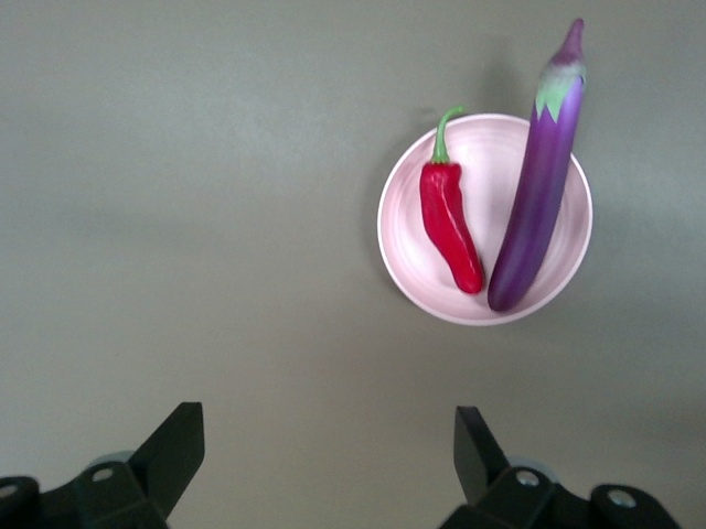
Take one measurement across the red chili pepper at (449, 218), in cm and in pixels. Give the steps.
Physical size ~ 15.0 cm
Opposite edges: (438, 126), (457, 284)
Size in the image = sqrt((457 - 438)**2 + (284 - 126)**2) = 159 px
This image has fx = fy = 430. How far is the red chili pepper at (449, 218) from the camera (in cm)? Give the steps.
Distance from the camera = focal length * physical size / size in the image = 430 * 15.0 / 159 = 40.6 cm
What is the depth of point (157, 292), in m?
0.47
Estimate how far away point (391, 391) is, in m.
0.48
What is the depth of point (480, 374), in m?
0.46
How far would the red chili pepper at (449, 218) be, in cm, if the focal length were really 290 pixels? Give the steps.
Distance from the camera = focal length * physical size / size in the image = 290 * 15.0 / 159 = 27.4 cm
